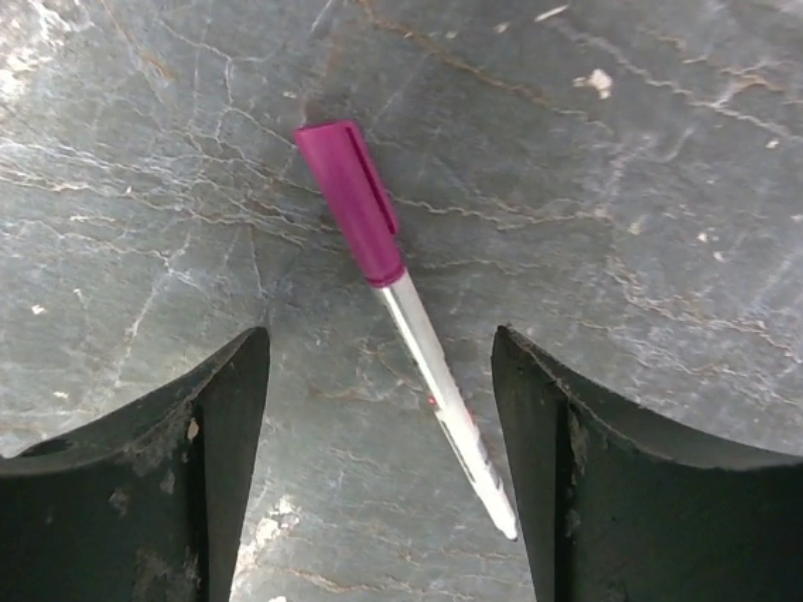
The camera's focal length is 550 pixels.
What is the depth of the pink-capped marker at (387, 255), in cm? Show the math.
True size ≈ 9.1 cm
Edge pixels: (322, 125), (505, 491)
Apparent size = sqrt((505 - 322)^2 + (491 - 125)^2) = 409 px
Depth = focal length * true size / apparent size = 550 * 9.1 / 409 = 12.2 cm
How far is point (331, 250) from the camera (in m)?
0.148
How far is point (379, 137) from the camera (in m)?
0.138
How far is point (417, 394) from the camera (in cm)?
17.4
